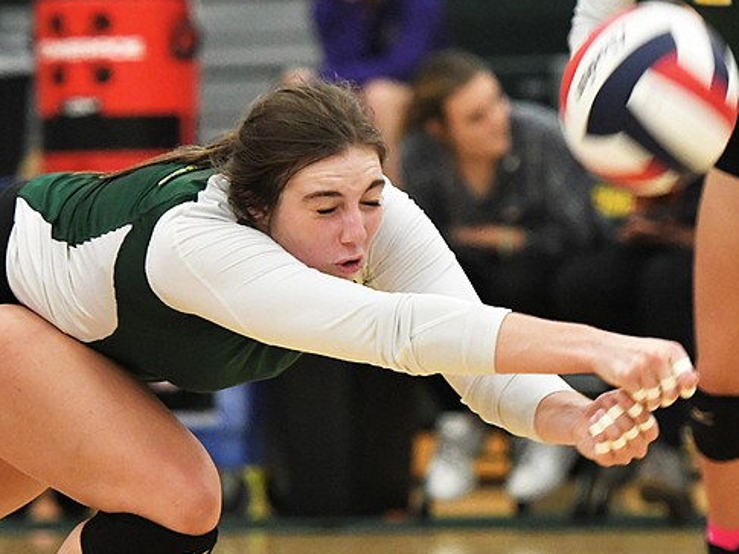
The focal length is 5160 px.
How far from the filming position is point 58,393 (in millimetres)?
6924

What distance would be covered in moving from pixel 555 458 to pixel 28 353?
9.05m

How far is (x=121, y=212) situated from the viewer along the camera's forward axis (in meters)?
6.80

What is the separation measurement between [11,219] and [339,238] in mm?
801

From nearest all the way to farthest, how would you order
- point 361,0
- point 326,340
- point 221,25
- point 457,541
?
point 326,340, point 457,541, point 361,0, point 221,25

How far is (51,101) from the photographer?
1615 cm

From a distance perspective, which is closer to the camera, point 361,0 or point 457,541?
point 457,541

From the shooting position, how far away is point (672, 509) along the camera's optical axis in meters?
15.1

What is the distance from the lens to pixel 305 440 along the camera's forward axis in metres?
16.1

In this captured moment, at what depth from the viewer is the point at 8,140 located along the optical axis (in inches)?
790

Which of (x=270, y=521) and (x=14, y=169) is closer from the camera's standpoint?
(x=270, y=521)

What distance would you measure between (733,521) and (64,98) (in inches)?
266

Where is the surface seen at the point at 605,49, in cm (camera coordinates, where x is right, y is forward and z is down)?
(33, 721, -32)

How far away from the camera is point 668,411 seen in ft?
49.1

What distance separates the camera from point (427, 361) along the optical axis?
6.06m

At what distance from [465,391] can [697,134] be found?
520 mm

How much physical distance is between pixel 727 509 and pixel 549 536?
16.5ft

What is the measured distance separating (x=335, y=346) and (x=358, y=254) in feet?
1.47

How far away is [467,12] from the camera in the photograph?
2002cm

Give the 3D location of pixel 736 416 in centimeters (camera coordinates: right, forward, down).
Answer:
(67, 947, 26)

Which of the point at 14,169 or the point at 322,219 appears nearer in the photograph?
the point at 322,219

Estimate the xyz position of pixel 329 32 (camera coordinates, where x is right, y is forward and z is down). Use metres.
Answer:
(-0.13, 17.47, -0.83)

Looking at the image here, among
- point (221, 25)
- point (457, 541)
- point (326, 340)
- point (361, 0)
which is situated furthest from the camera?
point (221, 25)
